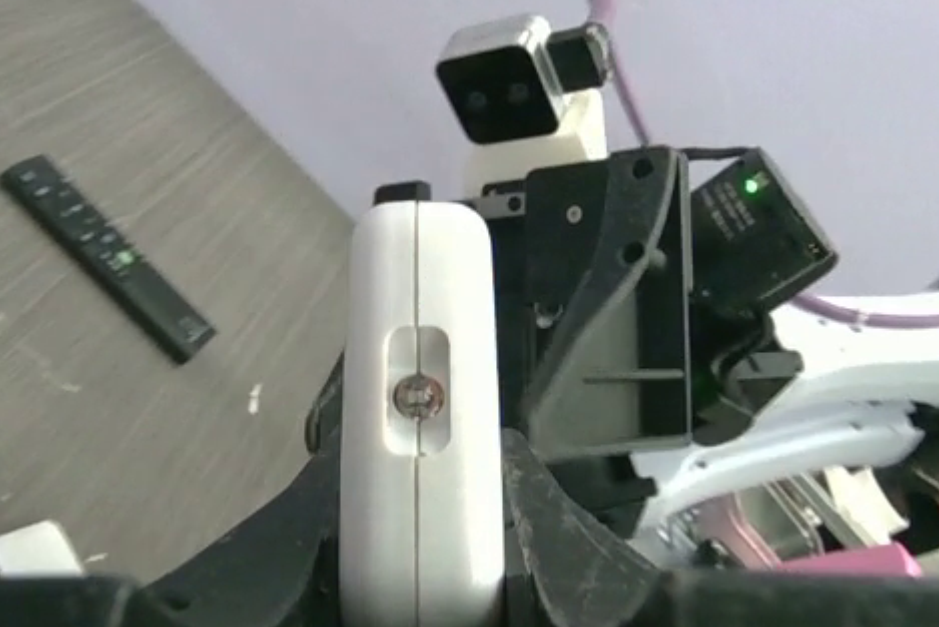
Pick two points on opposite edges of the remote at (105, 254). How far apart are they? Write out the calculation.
Real size ≈ 15.0 cm
Endpoints: (17, 164), (197, 349)
Size in the image = √((197 − 17)² + (349 − 164)²) = 258 px
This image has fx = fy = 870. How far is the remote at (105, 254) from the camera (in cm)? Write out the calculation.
Depth = focal length × real size / size in the image = 870 × 15.0 / 258 = 50.6 cm
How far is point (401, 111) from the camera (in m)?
0.768
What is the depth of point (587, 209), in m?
0.311
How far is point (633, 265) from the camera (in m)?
0.272
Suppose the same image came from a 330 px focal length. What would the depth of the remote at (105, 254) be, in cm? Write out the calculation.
Depth = focal length × real size / size in the image = 330 × 15.0 / 258 = 19.2 cm
